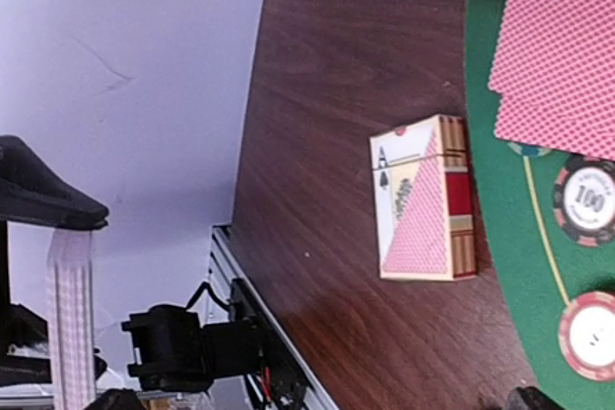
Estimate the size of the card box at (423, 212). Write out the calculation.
Physical size ≈ 9.0 cm
Opposite edges: (416, 122), (429, 280)
Size in pixels = √((429 − 416)² + (280 − 122)²) = 159 px
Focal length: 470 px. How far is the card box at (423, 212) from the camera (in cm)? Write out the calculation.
Depth = focal length × physical size / size in pixels = 470 × 9.0 / 159 = 26.6 cm
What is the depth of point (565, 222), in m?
0.186
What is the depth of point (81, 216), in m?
0.155
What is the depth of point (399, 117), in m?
0.311
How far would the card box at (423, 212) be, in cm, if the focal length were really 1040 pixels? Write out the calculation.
Depth = focal length × physical size / size in pixels = 1040 × 9.0 / 159 = 58.9 cm
